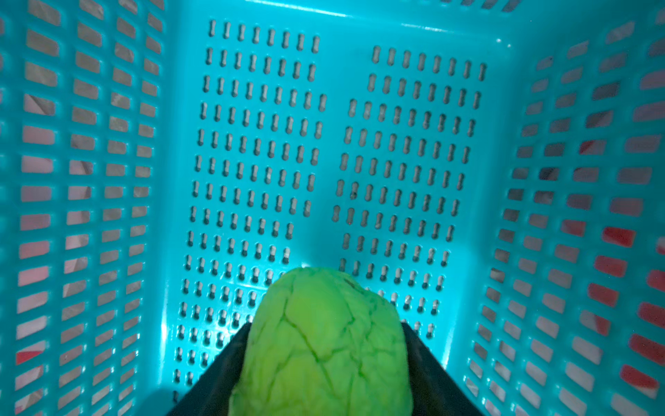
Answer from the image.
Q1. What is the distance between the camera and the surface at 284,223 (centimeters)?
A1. 14.8cm.

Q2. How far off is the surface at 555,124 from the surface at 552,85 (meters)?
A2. 0.019m.

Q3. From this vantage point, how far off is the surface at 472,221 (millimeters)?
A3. 146mm.

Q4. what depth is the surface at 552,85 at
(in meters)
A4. 0.116m.

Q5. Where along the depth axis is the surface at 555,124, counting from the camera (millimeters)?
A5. 115mm.

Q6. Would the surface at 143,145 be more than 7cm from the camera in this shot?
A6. Yes.

